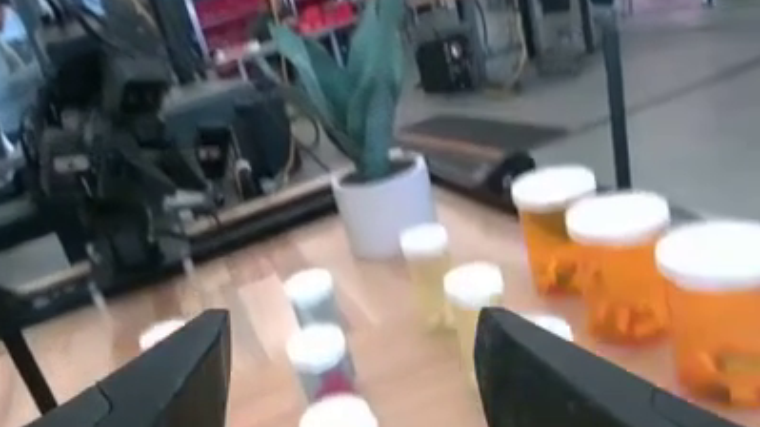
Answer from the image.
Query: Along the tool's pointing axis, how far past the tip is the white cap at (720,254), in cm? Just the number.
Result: 13.3
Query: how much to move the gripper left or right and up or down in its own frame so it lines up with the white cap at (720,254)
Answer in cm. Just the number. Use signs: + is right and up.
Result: [16.1, -4.1]
